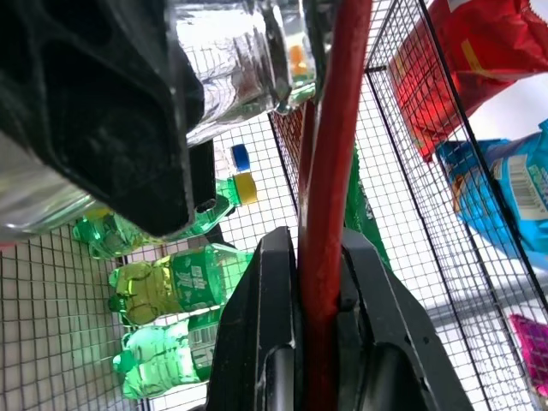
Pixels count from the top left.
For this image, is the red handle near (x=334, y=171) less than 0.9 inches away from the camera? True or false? false
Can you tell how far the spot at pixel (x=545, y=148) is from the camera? 212 millimetres
